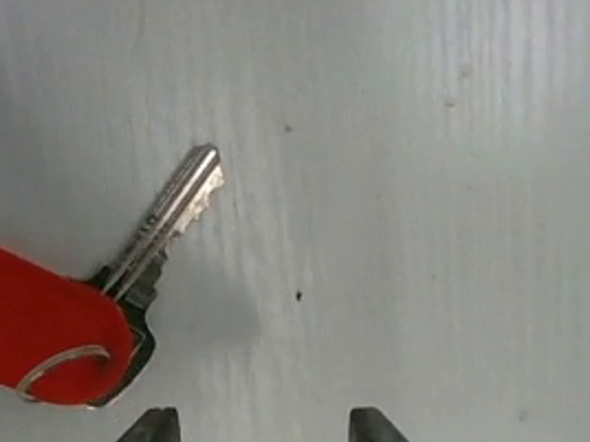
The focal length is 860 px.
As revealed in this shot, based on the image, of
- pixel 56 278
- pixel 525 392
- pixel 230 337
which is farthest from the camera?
pixel 525 392

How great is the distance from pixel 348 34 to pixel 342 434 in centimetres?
8.2

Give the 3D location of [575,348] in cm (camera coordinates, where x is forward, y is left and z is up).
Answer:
(19.9, -6.5, -3.0)

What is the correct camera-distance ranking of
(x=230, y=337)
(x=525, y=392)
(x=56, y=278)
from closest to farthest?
1. (x=56, y=278)
2. (x=230, y=337)
3. (x=525, y=392)

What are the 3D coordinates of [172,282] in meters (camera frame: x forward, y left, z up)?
(0.159, 0.023, -0.012)

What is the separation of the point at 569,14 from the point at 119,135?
9.3 cm

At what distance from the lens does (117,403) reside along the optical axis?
0.161m

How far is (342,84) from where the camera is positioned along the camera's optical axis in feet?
0.536

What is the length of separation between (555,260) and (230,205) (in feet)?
0.253

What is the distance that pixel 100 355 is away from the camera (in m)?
0.148

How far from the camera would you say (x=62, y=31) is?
0.143 meters

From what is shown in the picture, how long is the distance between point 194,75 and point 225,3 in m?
0.013

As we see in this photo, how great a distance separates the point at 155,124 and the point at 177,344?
1.64 inches

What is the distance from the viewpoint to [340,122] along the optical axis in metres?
0.165

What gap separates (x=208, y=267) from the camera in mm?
161

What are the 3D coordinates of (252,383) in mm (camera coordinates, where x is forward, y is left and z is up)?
(170, 9, -33)

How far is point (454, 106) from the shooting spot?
173mm

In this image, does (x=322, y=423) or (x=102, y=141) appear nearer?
(x=102, y=141)

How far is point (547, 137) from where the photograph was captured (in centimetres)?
18.3

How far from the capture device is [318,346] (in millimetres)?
174

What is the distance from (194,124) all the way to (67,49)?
0.025 m

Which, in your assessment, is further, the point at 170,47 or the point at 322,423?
the point at 322,423
